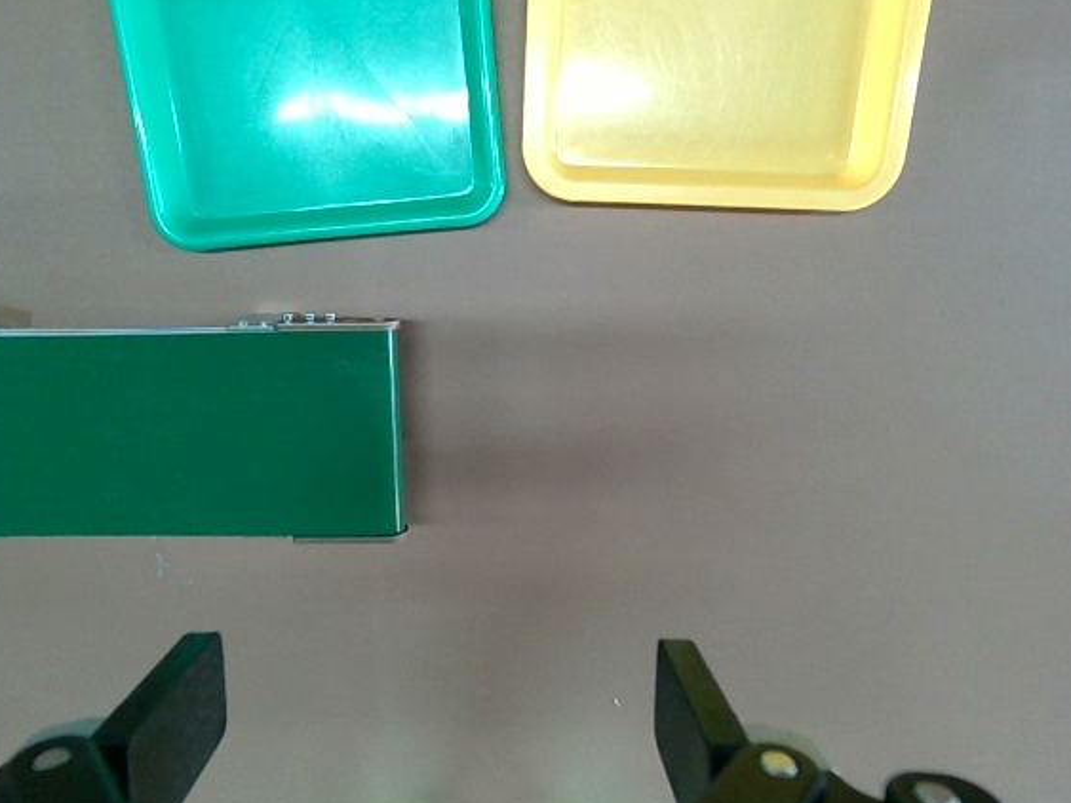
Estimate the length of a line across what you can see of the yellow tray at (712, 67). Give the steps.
True size: about 26.2 cm
Edge pixels: (528, 60), (917, 71)
Size in pixels = sqrt((917 - 528)^2 + (71 - 60)^2) = 389 px
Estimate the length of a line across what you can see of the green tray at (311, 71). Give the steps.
True size: about 25.2 cm
Edge pixels: (127, 92), (493, 62)
Size in pixels = sqrt((493 - 127)^2 + (92 - 62)^2) = 367 px
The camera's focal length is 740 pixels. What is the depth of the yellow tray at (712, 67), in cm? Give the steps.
Distance from the camera = focal length * true size / size in pixels = 740 * 26.2 / 389 = 49.8 cm
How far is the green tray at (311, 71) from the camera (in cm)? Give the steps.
Distance from the camera = focal length * true size / size in pixels = 740 * 25.2 / 367 = 50.8 cm
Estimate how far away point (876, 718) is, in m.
0.650
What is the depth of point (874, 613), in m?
0.623
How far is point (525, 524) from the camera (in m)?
0.605
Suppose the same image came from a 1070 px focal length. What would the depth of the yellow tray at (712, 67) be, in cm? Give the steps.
Distance from the camera = focal length * true size / size in pixels = 1070 * 26.2 / 389 = 72.1 cm
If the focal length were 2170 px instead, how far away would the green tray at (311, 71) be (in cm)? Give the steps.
Distance from the camera = focal length * true size / size in pixels = 2170 * 25.2 / 367 = 149.0 cm
